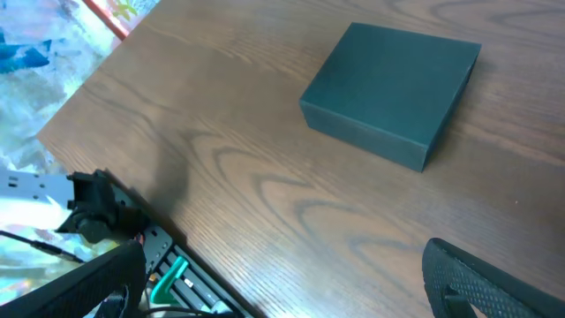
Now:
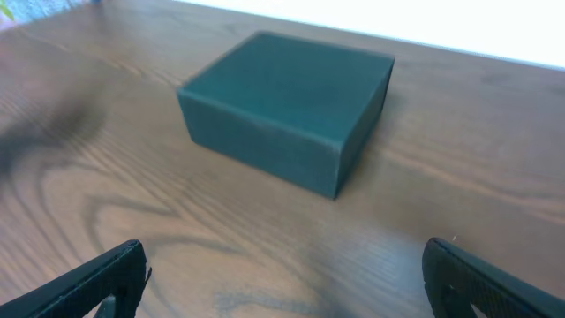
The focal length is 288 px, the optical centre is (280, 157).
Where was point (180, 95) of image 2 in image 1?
[301, 104]
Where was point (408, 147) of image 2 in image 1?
[488, 121]
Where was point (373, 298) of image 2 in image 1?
[448, 241]
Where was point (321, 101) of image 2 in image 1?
[411, 105]
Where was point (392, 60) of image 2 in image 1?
[479, 46]
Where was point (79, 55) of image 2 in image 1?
[198, 46]
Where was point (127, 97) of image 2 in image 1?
[249, 88]
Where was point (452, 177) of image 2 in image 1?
[526, 149]
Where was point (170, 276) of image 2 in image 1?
[317, 226]
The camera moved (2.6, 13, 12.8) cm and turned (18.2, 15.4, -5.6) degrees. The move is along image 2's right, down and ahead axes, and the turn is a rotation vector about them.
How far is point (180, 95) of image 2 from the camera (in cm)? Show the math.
Same point in image 1: (301, 104)
Lens distortion: small
Corrected for the turn = (301, 104) rotated by (-18.2, -15.4, 5.6) degrees = (223, 195)
Shift in y = 195 - 95 = 100 px
Pixels from centre = 195 - 157 = 38 px
Depth = (focal length * move down - pixels from centre * move ahead) / shift = (288 * 13 - 38 * 12.8) / 100 = (3744 - 486.4) / 100 = 3257.6 / 100 = 32.6 cm
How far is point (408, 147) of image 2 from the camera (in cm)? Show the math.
Same point in image 1: (488, 121)
Lens distortion: small
Corrected for the turn = (488, 121) rotated by (-18.2, -15.4, 5.6) degrees = (388, 227)
Shift in y = 227 - 147 = 80 px
Pixels from centre = 227 - 157 = 70 px
Depth = (focal length * move down - pixels from centre * move ahead) / shift = (288 * 13 - 70 * 12.8) / 80 = (3744 - 896) / 80 = 2848 / 80 = 35.6 cm
